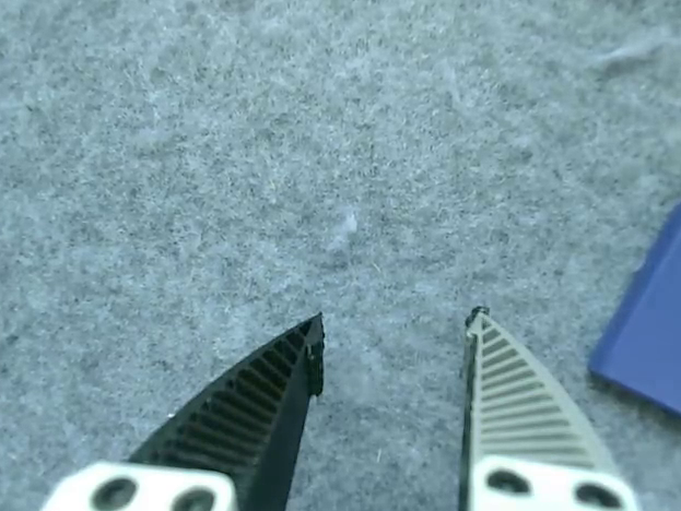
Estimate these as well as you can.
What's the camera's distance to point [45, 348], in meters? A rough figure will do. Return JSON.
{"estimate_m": 0.16}
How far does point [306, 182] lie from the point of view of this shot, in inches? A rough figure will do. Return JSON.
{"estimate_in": 5}
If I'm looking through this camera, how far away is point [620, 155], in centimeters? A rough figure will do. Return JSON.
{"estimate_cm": 12}
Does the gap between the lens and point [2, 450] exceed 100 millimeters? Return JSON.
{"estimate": true}
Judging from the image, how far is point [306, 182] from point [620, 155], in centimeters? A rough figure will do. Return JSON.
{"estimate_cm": 8}
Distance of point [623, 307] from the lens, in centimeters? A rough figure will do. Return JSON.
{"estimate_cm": 12}
